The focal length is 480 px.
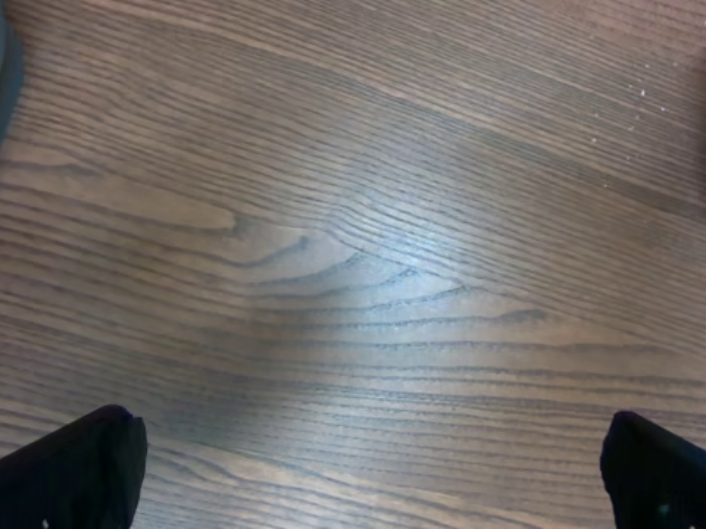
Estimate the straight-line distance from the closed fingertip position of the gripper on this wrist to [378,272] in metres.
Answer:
0.173

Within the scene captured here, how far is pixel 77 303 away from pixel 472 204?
21.7 cm

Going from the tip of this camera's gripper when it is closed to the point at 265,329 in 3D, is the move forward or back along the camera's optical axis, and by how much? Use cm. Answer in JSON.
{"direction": "forward", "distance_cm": 16.2}

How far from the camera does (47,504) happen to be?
7.2 centimetres

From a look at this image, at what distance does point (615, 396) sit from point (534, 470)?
2.69 inches

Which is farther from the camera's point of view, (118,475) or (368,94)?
(368,94)

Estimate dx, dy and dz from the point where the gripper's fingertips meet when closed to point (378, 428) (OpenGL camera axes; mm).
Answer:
(13, -58, -171)

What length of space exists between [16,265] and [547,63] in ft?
1.014

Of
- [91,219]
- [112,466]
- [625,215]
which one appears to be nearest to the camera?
[112,466]

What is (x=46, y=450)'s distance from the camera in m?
0.074

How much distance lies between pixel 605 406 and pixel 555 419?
0.034 m

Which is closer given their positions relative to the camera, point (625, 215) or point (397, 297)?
point (397, 297)

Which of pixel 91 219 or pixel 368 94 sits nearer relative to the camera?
pixel 91 219

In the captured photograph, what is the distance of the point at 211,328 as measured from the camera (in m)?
0.253

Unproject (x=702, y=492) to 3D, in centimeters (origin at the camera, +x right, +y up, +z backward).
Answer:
(5.1, -3.3, -6.7)

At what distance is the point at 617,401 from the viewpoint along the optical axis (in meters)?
0.288

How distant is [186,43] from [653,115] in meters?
0.278

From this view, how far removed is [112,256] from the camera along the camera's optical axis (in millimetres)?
245

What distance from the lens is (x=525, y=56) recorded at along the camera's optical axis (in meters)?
0.278

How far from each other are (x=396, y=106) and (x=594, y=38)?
0.133m

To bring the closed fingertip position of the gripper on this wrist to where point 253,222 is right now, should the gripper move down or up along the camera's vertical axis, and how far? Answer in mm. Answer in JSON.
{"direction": "up", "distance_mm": 56}

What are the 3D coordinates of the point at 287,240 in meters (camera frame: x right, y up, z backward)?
(-0.035, 0.013, -0.258)

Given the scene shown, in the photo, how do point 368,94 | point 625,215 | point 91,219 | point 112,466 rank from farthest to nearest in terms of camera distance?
point 625,215
point 368,94
point 91,219
point 112,466

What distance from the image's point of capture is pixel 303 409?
260 millimetres

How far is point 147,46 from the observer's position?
24.7cm

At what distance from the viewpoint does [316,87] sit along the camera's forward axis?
260 mm

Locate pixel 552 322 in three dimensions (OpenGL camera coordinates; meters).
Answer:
(0.119, -0.035, -0.281)
